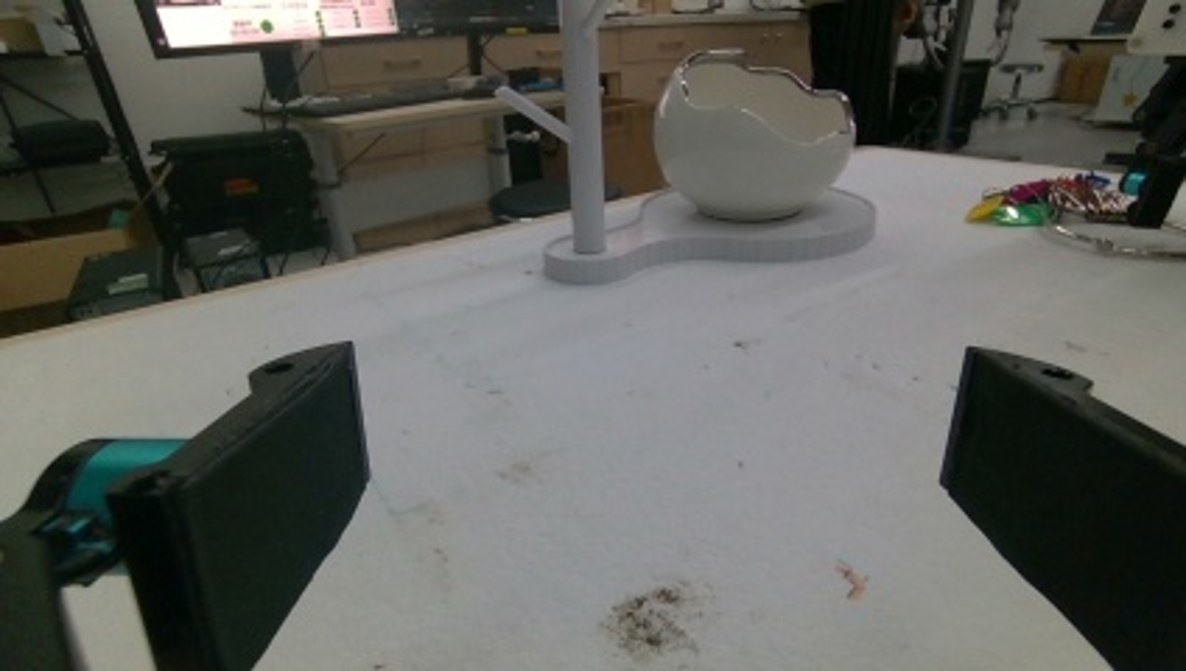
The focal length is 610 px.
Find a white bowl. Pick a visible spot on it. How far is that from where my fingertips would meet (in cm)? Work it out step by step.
Where the fingertips would meet: pixel (644, 375), depth ~ 11.4 cm
White bowl: pixel (756, 132), depth ~ 37.0 cm
Ahead = object depth - fingertip depth = 37.0 - 11.4 = 25.6 cm
Right of the fingertips ~ 9.0 cm
Down from the fingertips ~ -13.1 cm
Total distance = sqrt(ahead**2 + right**2 + down**2) = sqrt(25.6**2 + 9.0**2 + (-13.1)**2) = 30.1 cm
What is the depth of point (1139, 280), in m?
0.330
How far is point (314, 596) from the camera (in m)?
0.169
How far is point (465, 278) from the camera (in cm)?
38.8
